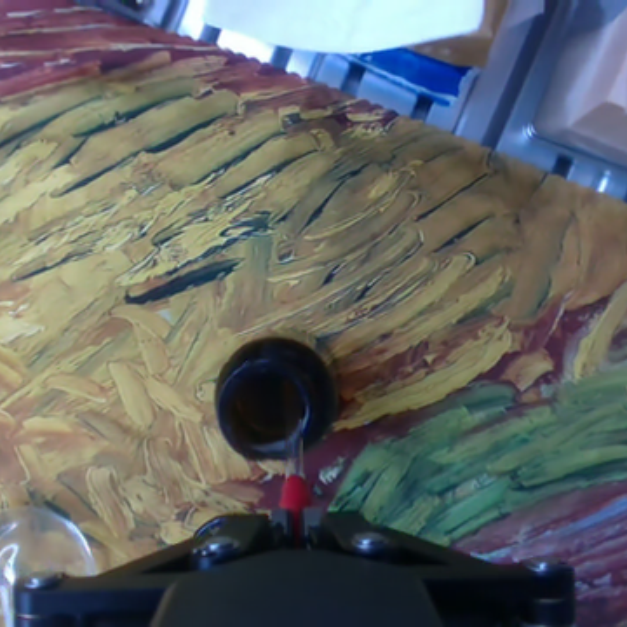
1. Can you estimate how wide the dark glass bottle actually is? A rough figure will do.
approx. 0.05 metres
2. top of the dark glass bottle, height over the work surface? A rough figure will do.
approx. 0.10 metres
